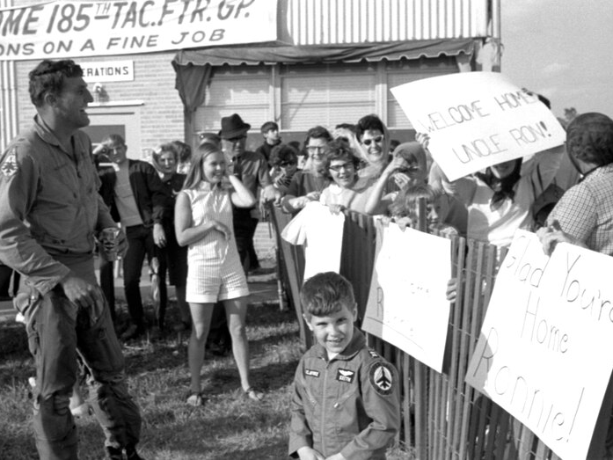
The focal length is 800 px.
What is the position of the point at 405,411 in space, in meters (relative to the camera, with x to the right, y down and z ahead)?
(0.52, 0.96, 4.20)

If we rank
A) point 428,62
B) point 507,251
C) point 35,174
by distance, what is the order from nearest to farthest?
point 507,251 → point 35,174 → point 428,62

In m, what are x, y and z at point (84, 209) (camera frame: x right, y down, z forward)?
(-1.10, -0.10, 3.98)

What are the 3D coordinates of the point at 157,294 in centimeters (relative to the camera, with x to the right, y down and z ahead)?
(-136, 59, 732)

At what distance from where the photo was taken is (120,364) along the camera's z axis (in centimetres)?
407

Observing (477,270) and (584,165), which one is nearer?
(477,270)

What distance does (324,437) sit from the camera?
3031mm

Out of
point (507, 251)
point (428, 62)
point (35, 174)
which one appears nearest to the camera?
point (507, 251)

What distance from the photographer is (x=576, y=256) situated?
98.8 inches

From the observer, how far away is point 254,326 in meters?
7.70

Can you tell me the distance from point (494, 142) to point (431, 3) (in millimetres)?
9062

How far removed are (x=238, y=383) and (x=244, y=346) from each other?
1.81ft

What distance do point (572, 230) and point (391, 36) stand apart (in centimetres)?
963

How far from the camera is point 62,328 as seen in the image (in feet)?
12.2

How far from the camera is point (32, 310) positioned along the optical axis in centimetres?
376

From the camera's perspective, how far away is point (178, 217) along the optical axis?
5.39 m

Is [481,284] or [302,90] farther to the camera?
[302,90]

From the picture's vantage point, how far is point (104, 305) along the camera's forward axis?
3930mm

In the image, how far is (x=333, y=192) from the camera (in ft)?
17.4

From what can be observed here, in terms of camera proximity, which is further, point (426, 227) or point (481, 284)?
point (426, 227)

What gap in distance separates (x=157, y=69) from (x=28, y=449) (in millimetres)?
9180

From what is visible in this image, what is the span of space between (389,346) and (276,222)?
308cm

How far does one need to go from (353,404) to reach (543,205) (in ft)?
6.50
